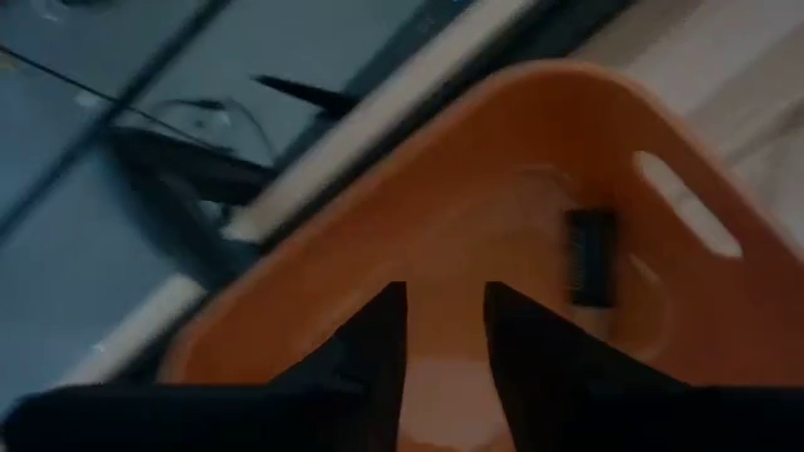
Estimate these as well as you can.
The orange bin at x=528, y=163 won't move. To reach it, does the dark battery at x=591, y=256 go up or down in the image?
up
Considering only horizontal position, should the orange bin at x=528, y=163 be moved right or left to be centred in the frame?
left
